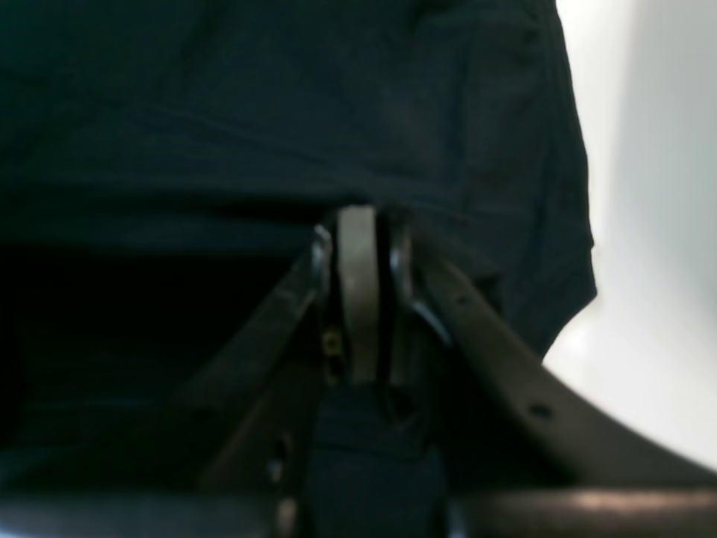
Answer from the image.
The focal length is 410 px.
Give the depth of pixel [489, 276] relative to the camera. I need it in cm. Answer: 19.1 cm
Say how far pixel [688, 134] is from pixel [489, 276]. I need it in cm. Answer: 17.1 cm
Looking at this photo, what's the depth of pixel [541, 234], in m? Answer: 0.216 m
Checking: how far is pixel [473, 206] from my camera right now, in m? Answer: 0.198 m
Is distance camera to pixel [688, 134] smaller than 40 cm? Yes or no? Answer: Yes
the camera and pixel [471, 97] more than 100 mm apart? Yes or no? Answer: Yes
